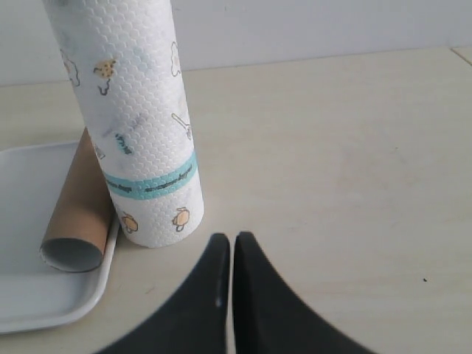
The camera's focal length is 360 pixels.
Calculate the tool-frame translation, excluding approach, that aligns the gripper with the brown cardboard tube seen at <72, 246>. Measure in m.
0.147 m left, then 0.120 m down
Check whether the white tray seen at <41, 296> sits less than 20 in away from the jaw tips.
Yes
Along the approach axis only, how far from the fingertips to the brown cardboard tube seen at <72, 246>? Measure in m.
About 0.189 m
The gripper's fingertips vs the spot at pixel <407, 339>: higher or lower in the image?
Higher
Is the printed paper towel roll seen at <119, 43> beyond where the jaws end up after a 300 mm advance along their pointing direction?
No
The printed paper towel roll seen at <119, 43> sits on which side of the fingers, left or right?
Left
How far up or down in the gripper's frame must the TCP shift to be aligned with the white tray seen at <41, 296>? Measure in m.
0.144 m down
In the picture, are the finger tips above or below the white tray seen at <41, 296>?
Above
